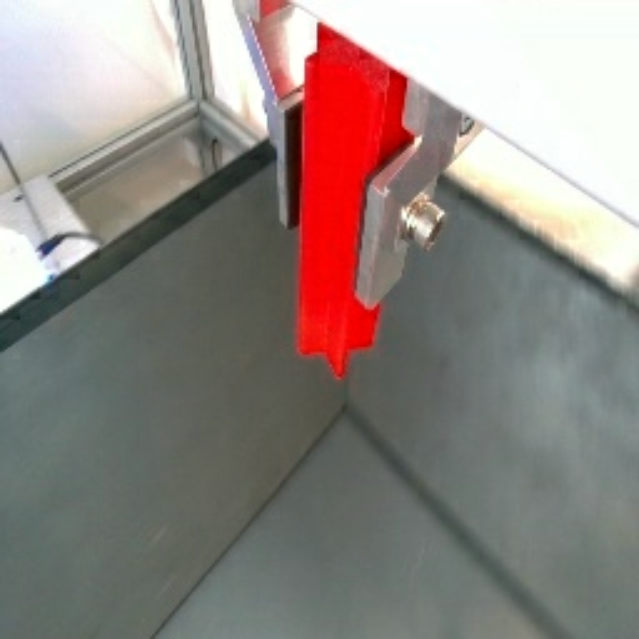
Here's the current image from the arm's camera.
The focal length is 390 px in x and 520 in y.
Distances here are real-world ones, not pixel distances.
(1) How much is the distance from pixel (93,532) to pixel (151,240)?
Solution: Straight line: 0.179 m.
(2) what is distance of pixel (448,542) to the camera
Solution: About 0.373 m from the camera.
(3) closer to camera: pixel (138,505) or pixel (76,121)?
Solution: Pixel (138,505) is the nearer one.
